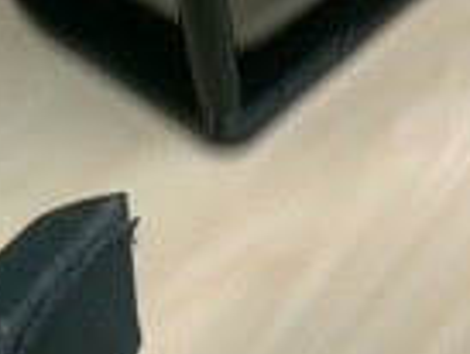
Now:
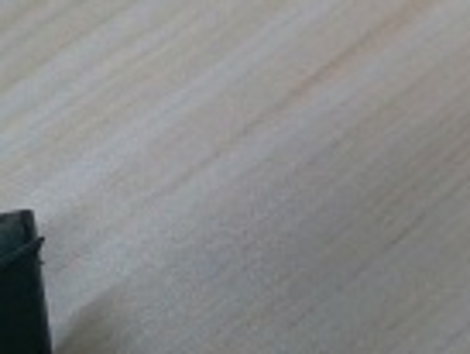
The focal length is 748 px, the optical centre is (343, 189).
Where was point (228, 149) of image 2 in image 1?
out of view
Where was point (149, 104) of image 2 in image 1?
out of view
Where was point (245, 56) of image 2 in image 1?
out of view
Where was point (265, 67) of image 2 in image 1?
out of view
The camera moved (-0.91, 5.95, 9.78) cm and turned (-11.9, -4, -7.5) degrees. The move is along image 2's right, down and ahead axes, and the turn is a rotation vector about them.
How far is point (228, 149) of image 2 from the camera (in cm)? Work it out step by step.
In image 1: out of view, so can't triangulate
Estimated depth: about 12.4 cm
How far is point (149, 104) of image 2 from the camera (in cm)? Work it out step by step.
In image 1: out of view, so can't triangulate
Estimated depth: about 12.8 cm
